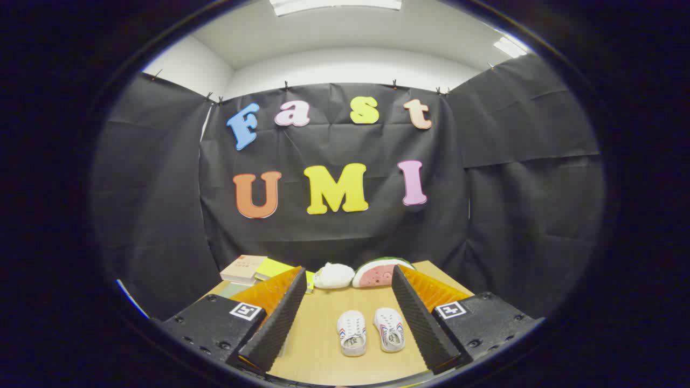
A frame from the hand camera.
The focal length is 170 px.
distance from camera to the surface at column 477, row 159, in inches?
about 35.9 in
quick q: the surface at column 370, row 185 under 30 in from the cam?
no
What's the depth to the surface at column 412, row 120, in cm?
about 101.8 cm
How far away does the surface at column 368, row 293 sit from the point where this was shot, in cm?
about 61.9 cm
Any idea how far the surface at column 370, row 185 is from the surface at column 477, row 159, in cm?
about 77.9 cm
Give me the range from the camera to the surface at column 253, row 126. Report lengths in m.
about 0.896 m
